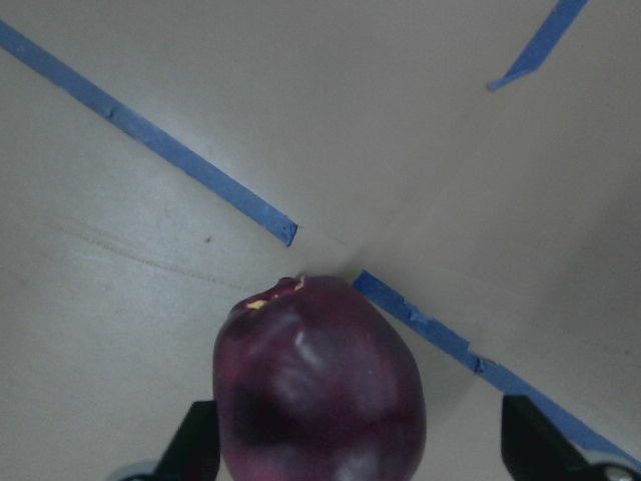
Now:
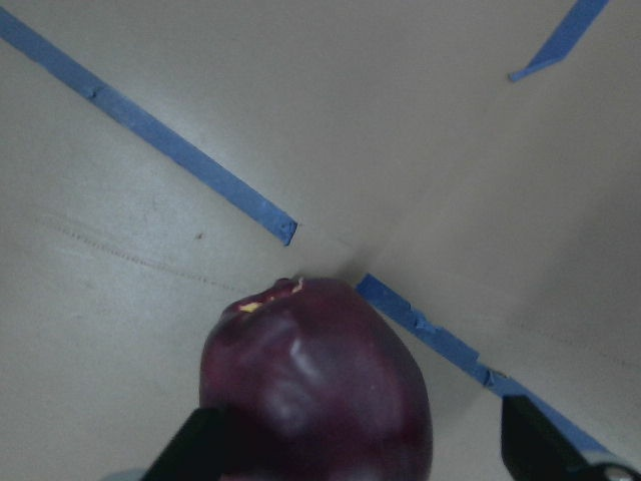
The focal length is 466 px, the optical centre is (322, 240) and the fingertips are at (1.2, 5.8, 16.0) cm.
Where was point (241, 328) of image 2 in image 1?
[249, 323]
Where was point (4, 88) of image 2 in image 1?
[30, 110]
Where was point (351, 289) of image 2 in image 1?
[348, 285]
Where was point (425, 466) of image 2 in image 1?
[419, 440]
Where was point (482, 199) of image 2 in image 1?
[468, 200]
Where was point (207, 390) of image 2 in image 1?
[220, 381]
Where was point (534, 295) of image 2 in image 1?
[521, 287]
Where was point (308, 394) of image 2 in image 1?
[313, 380]
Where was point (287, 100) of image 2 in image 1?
[286, 113]
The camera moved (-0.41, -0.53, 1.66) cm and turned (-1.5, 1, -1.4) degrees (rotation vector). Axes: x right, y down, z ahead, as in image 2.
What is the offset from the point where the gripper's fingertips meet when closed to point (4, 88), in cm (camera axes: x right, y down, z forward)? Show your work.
Match in image 1: (30, 110)
Lens distortion: small
Corrected for the turn = (30, 110) rotated by (1.5, -1, 1.4) degrees = (20, 88)
Parallax in x = 20 − 4 = 16 px
Pixels from centre = 20 − 322 = -302 px
Depth = (focal length × move right − pixels from centre × move ahead) ÷ parallax = (466 × (-0.41) − (-302) × 1.66) ÷ 16 = (-191.06 − (-501.32)) ÷ 16 = 310.26 ÷ 16 = 19.4 cm
Right of the camera = (x − centre x) × depth ÷ focal length = (4 − 322) × 19.4 ÷ 466 = -13.2 cm
Down from the camera = (y − centre y) × depth ÷ focal length = (88 − 240) × 19.4 ÷ 466 = -6.3 cm
Offset = (right, down, depth) − fingertips = (-13.2, -6.3, 19.4) − (1.2, 5.8, 16.0) = (-14.4, -12.1, 3.4) cm
Between the fingers? no
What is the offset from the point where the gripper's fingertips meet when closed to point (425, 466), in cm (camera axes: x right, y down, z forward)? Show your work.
Match in image 1: (419, 440)
Lens distortion: small
Corrected for the turn = (419, 440) rotated by (1.5, -1, 1.4) degrees = (405, 427)
Parallax in y = 427 − 466 = -39 px
Pixels from centre = 427 − 240 = 187 px
Depth = (focal length × move down − pixels from centre × move ahead) ÷ parallax = (466 × (-0.53) − 187 × 1.66) ÷ (-39) = (-246.98 − 310.42) ÷ (-39) = -557.4 ÷ (-39) = 14.3 cm
Right of the camera = (x − centre x) × depth ÷ focal length = (425 − 322) × 14.3 ÷ 466 = 3.2 cm
Down from the camera = (y − centre y) × depth ÷ focal length = (466 − 240) × 14.3 ÷ 466 = 6.9 cm
Offset = (right, down, depth) − fingertips = (3.2, 6.9, 14.3) − (1.2, 5.8, 16.0) = (2.0, 1.1, -1.7) cm
Between the fingers? maybe
